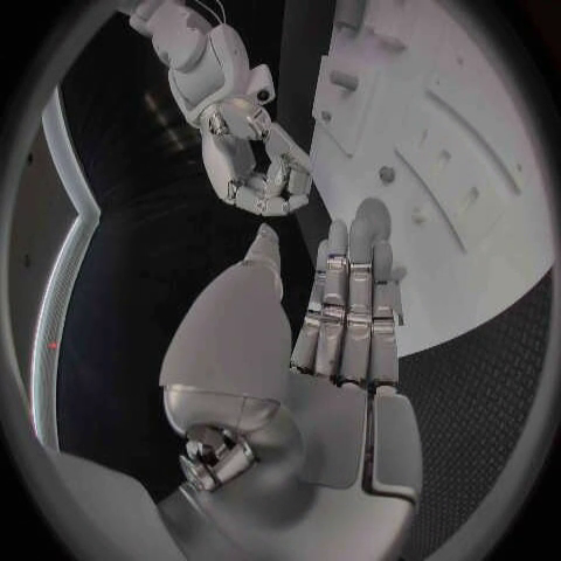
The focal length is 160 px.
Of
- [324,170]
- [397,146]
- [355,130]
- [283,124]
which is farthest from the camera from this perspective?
[283,124]

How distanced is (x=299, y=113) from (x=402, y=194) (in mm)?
342

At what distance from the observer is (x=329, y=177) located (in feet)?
0.871

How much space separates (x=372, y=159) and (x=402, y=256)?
10.1 centimetres

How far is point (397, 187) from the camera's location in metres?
0.129

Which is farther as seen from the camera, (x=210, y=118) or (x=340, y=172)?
(x=340, y=172)

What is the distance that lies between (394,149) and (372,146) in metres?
0.037

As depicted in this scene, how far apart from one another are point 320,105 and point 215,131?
0.193m

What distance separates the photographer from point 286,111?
1.269ft

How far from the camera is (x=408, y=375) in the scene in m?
0.149

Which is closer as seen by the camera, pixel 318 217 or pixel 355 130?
pixel 355 130

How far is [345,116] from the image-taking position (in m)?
0.177

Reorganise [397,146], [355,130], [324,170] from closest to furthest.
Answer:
[397,146], [355,130], [324,170]

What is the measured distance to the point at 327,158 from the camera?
253 mm

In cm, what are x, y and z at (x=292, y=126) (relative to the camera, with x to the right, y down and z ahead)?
(2.8, -35.6, 37.6)

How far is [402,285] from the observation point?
0.498 feet

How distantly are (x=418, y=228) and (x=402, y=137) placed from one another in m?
0.078

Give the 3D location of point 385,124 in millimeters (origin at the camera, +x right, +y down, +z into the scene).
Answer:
(115, -141, 122)

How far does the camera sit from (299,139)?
0.352 m

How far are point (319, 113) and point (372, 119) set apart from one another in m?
0.124

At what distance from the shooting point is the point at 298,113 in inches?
12.75

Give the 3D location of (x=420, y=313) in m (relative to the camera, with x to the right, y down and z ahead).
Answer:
(0.148, 0.029, 0.132)

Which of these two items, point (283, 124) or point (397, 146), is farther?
point (283, 124)
